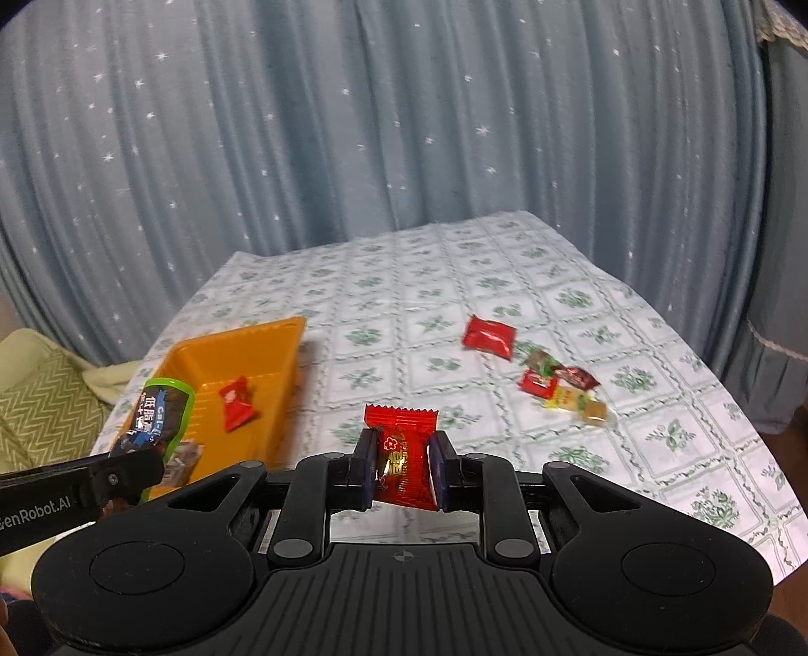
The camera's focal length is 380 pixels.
depth to the red packet seen at column 402, row 468:
0.130 m
range the red packet seen at column 402, row 468 to the orange tray seen at column 262, row 351:
0.402 m
spatial distance the red candy seen at column 495, row 338 to the white-and-green floral cloth seen at column 388, row 306:
0.201 m
camera range to the orange tray seen at column 262, row 351:
0.483 m
physical length of the red candy seen at column 495, row 338:
0.059 m
